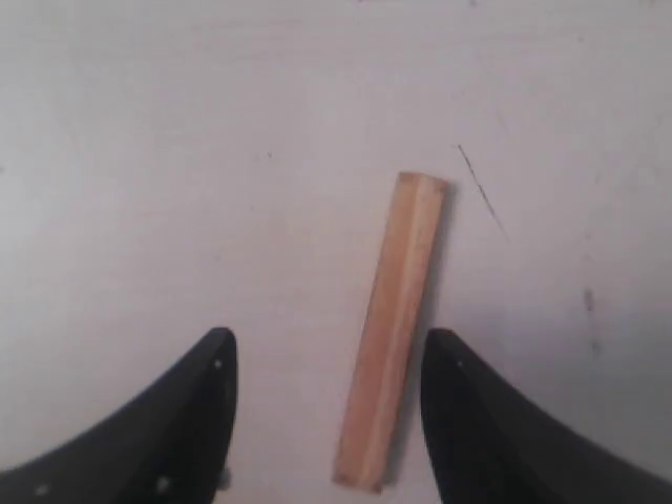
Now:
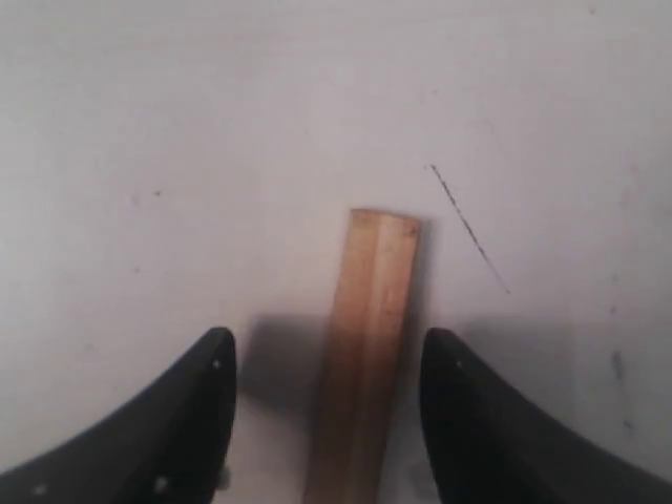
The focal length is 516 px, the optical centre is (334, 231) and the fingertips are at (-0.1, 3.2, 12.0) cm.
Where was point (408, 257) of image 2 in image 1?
[436, 203]
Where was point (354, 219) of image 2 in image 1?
[400, 178]
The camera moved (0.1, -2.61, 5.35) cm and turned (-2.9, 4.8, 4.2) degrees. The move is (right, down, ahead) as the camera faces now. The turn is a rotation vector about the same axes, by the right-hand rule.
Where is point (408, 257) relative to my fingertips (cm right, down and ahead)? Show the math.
Same point in image 1: (436, 203)
Lens distortion: small
With the camera's turn undone = (436, 203) rotated by (2.9, -4.8, -4.2) degrees = (389, 171)
Disparity in y = 171 - 257 = -86 px
Pixels from centre = 171 - 231 = -60 px
Depth = (focal length × move down - pixels from centre × move ahead) / disparity = (516 × (-2.61) - (-60) × 5.35) / (-86) = (-1346.76 - (-321)) / (-86) = -1025.76 / (-86) = 11.9 cm
Right of the camera = (x - centre x) × depth / focal length = (408 - 334) × 11.9 / 516 = 1.7 cm
Down from the camera = (y - centre y) × depth / focal length = (257 - 231) × 11.9 / 516 = 0.6 cm
From the fingertips = (right, down, depth) - fingertips = (1.7, 0.6, 11.9) - (-0.1, 3.2, 12.0) = (1.8, -2.6, -0.1) cm
Between the fingers? no
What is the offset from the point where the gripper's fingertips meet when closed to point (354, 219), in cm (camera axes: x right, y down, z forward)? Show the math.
Same point in image 1: (400, 178)
Lens distortion: small
With the camera's turn undone = (400, 178) rotated by (2.9, -4.8, -4.2) degrees = (352, 149)
Disparity in y = 149 - 219 = -70 px
Pixels from centre = 149 - 231 = -82 px
Depth = (focal length × move down - pixels from centre × move ahead) / disparity = (516 × (-2.61) - (-82) × 5.35) / (-70) = (-1346.76 - (-438.7)) / (-70) = -908.06 / (-70) = 13.0 cm
Right of the camera = (x - centre x) × depth / focal length = (354 - 334) × 13.0 / 516 = 0.5 cm
Down from the camera = (y - centre y) × depth / focal length = (219 - 231) × 13.0 / 516 = -0.3 cm
From the fingertips = (right, down, depth) - fingertips = (0.5, -0.3, 13.0) - (-0.1, 3.2, 12.0) = (0.6, -3.5, 1.0) cm
Between the fingers? no
